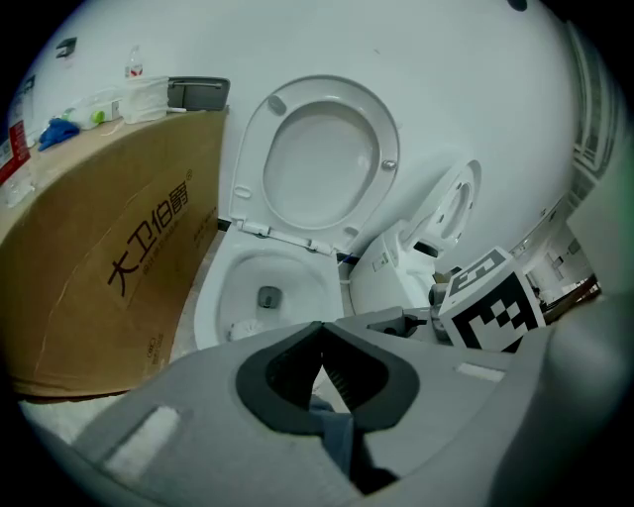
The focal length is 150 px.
Q: Please tell me the depth of the surface at <360, 215> as seen from the camera. (in inches) No need to be exact. Tell me briefly.
A: The surface at <360, 215> lies at roughly 15 inches from the camera.
Q: What's the spatial distance between the surface at <360, 215> and the surface at <405, 137>, in inches? No need to be exact. Tell me briefly.
A: Measured in 3D, the distance from the surface at <360, 215> to the surface at <405, 137> is 18 inches.
Q: how far away is the surface at <271, 195> from the camera in this shot
(in inches) No need to be exact. Tell me briefly.
A: The surface at <271, 195> lies at roughly 13 inches from the camera.
Q: What distance is the surface at <332, 122> from the camera at, in inches? No need to be exact. Tell me briefly.
A: From the viewpoint of this photo, the surface at <332, 122> is 9 inches away.
